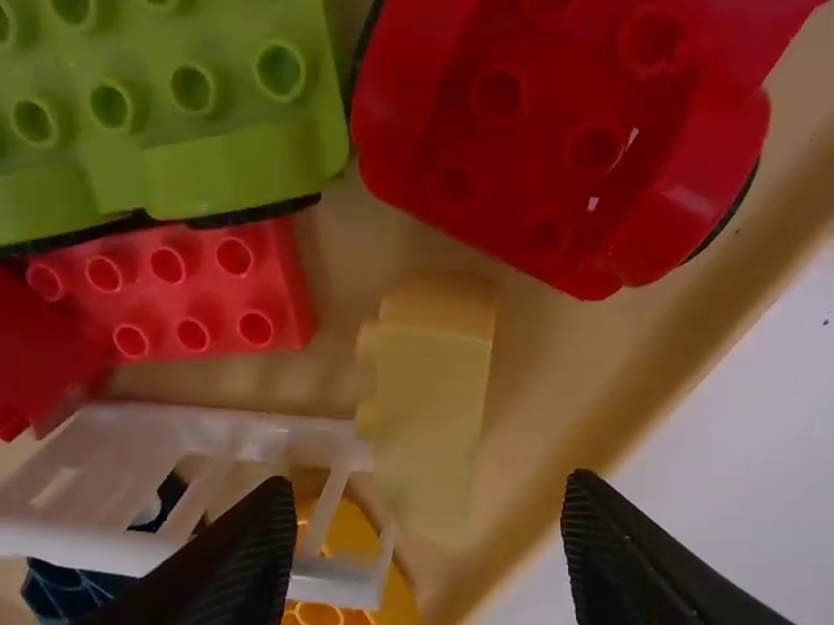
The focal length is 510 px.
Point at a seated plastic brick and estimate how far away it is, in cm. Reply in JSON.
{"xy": [580, 139], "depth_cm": 7.6}
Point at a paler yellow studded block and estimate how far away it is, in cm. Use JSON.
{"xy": [426, 344], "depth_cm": 9.0}
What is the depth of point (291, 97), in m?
0.082
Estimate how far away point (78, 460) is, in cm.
12.3
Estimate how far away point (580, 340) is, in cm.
11.2
